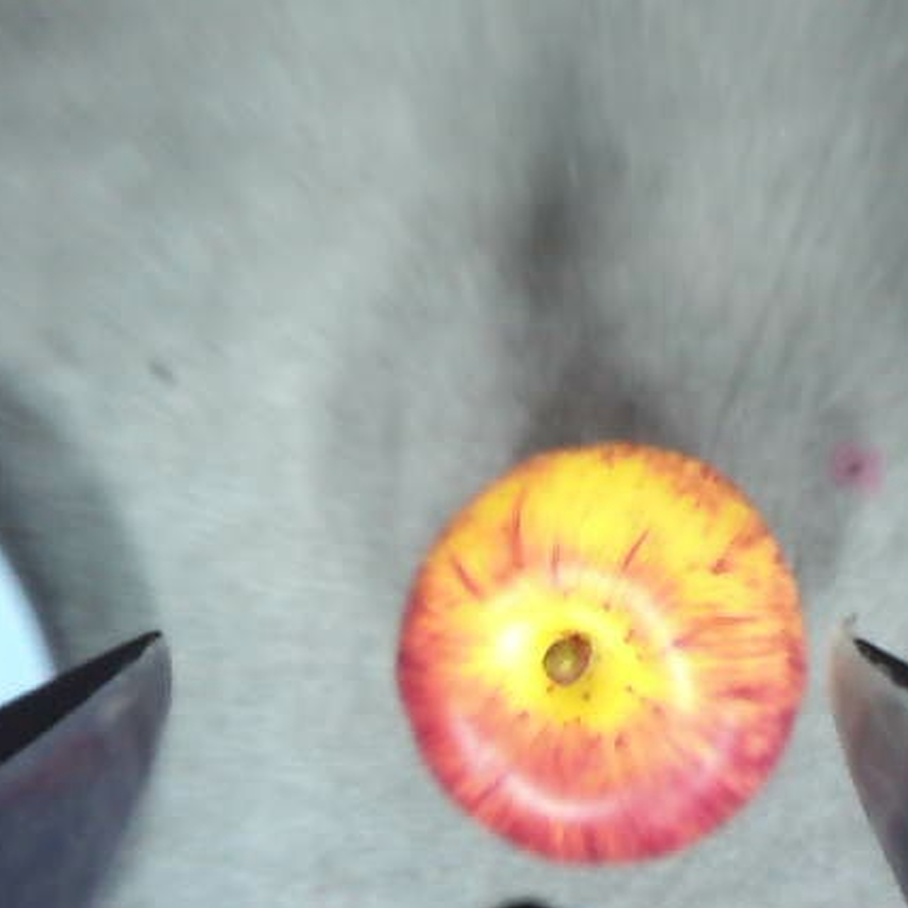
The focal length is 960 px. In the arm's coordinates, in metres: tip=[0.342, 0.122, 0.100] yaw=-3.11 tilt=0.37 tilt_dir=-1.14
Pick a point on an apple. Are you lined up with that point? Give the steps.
Apple: pixel (602, 662)
Going straight down, the gripper lands at: (533, 624)
Gap right in the image ≈ 0.011 m
Gap up in the image ≈ -0.005 m
Image right, in the arm's axes = (cos(yaw), sin(yaw)) = (cos(-3.11), sin(-3.11)) = (-1.000, -0.032)
Image up, in the arm's axes = (-sin(yaw), cos(yaw)) = (0.032, -1.000)
Move = gap right · image right + gap up · image up = 0.011 · (-1.000, -0.032) + (-0.005) · (0.032, -1.000) = (-0.011, 0.005) m
Target = tip + move = (0.342, 0.122) + (-0.011, 0.005) = (0.331, 0.127) m
Length of the move = √((-0.011)² + 0.005²) = 0.012 m
Lined up (within 0.02 m)? 0.012 < 0.02, so yes
